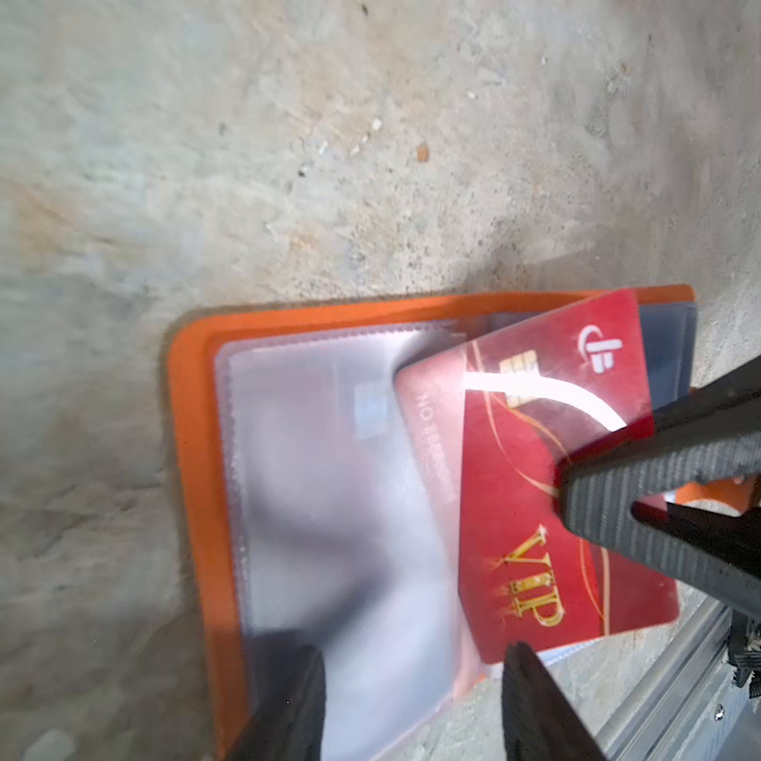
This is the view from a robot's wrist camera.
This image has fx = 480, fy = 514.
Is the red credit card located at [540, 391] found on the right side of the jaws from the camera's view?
yes
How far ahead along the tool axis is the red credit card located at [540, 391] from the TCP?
0.036 metres ahead.
